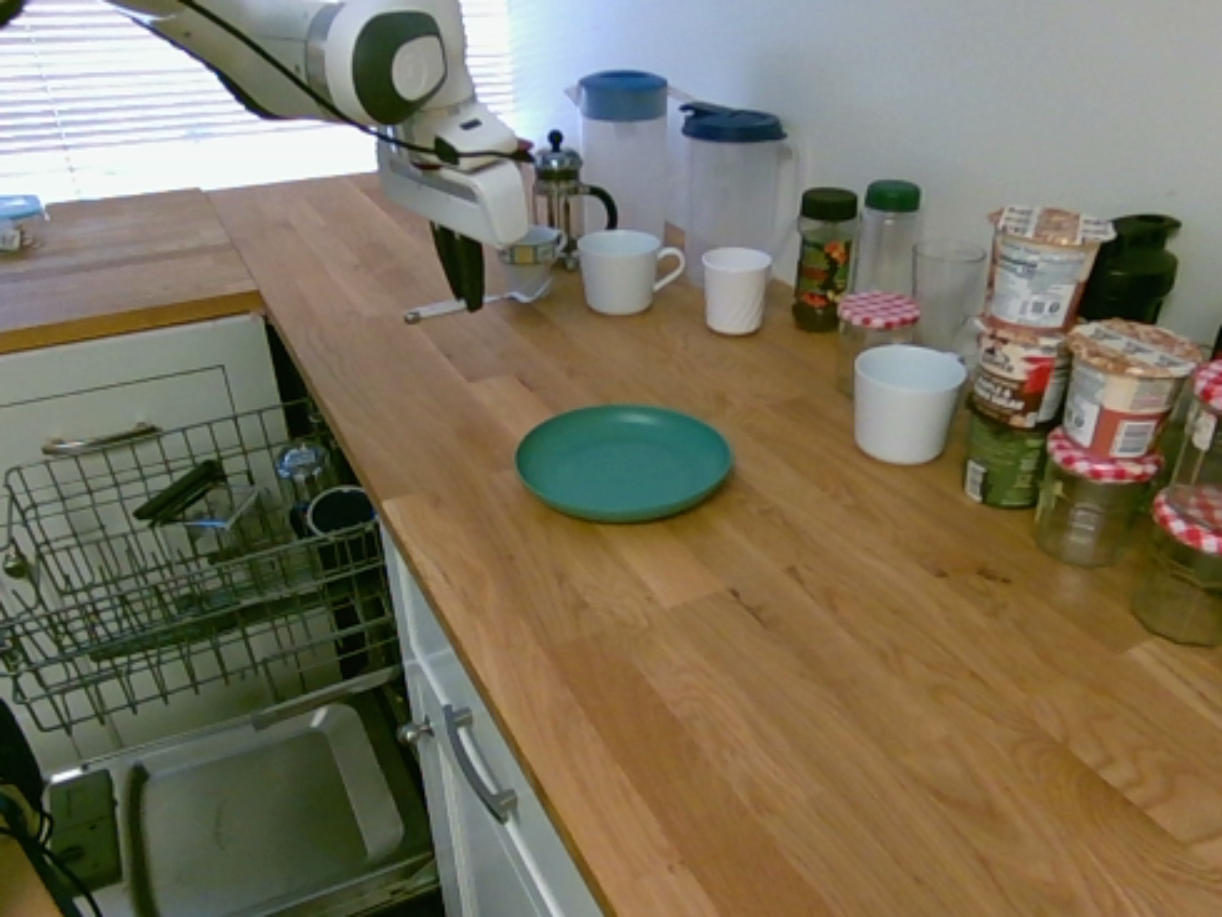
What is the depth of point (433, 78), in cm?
81.4
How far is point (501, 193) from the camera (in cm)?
89.3
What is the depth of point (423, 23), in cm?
79.2
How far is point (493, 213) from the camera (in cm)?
89.7
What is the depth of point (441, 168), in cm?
92.0
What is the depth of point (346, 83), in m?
0.773
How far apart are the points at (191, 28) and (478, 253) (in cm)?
33.5
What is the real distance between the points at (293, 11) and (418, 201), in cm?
22.5
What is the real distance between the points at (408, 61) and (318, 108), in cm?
8.9
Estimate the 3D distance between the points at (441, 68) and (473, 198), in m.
0.126
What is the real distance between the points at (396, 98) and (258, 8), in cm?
13.6
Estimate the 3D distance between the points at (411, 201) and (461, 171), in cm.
12.7
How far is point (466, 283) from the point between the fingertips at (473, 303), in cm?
3.6
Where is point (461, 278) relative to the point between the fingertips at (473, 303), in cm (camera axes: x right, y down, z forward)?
-0.8, -2.0, -3.1
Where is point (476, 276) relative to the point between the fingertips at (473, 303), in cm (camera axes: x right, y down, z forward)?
0.9, -2.2, -3.4
